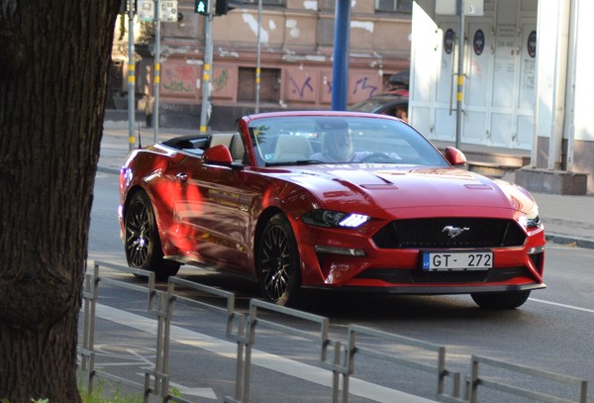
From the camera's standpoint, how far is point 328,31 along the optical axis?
45.1 metres

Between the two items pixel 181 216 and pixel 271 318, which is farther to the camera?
pixel 181 216

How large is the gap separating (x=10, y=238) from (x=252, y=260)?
494 cm

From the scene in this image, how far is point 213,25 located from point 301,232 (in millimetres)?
34690

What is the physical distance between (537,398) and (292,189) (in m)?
5.94

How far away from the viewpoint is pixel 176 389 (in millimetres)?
6313

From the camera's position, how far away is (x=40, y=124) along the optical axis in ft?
18.7

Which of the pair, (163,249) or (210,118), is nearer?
(163,249)

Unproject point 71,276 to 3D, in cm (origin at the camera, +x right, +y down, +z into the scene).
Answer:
(-89, 30, 583)

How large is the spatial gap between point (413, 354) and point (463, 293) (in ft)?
16.3

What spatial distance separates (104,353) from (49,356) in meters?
1.49

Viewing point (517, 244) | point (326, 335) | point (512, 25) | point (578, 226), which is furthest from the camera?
point (512, 25)

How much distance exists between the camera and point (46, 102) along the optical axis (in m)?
5.68

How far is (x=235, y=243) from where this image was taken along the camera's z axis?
10.9 metres

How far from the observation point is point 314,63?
44753mm

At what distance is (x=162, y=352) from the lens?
6.26 metres

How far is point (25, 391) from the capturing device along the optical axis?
18.8 ft

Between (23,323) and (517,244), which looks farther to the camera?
(517,244)

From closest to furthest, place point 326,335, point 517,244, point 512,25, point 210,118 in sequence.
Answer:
point 326,335 < point 517,244 < point 512,25 < point 210,118

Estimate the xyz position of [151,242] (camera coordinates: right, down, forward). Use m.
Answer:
(-1.20, 0.34, 12.18)

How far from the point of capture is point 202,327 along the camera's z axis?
265 inches

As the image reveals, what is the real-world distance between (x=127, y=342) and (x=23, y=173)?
2.77 m

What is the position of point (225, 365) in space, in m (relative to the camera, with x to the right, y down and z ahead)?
(-0.32, 0.72, 6.48)
